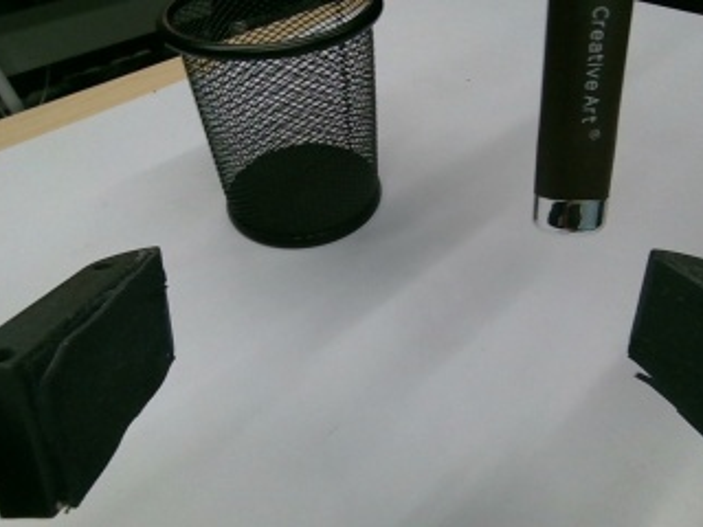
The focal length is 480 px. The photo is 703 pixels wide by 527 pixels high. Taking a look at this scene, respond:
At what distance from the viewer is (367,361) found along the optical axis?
18.8 cm

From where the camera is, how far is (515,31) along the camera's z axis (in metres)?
0.396

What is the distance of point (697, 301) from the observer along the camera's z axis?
7.2 cm

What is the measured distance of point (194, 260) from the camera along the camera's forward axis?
0.771 ft

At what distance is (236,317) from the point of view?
0.209m

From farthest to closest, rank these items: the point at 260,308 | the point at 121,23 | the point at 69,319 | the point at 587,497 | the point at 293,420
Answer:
1. the point at 121,23
2. the point at 260,308
3. the point at 293,420
4. the point at 587,497
5. the point at 69,319

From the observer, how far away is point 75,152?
0.312 meters

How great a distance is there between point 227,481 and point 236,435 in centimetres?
1.6

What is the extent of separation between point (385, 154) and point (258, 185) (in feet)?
0.323

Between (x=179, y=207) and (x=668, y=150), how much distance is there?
28.1cm

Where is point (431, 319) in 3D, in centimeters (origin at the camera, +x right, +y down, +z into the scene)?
(3.4, 2.4, 20.0)

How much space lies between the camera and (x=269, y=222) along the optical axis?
23.1 cm

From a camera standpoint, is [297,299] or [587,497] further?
[297,299]

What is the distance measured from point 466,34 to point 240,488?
38.6 centimetres

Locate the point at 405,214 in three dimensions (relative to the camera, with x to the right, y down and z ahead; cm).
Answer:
(2.8, -2.6, 24.7)

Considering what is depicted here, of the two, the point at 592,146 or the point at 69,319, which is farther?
the point at 592,146

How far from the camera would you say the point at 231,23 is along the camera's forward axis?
0.209 meters

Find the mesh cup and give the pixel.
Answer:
(280, 121)
